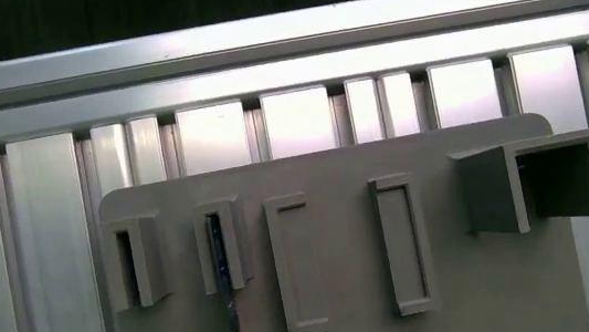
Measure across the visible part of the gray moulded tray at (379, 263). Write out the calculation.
Physical span ≈ 21.0 cm
Opposite edges: (116, 319), (583, 289)
Span in pixels = √((583 - 116)² + (319 - 289)²) = 468 px
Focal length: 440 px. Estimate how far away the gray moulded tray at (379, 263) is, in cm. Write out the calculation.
Depth = focal length × physical span / span in pixels = 440 × 21.0 / 468 = 19.7 cm
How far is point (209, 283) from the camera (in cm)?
16.9
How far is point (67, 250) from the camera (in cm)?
19.7
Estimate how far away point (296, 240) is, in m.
0.18
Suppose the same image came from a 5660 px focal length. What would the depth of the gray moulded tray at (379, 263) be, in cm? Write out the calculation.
Depth = focal length × physical span / span in pixels = 5660 × 21.0 / 468 = 254.0 cm
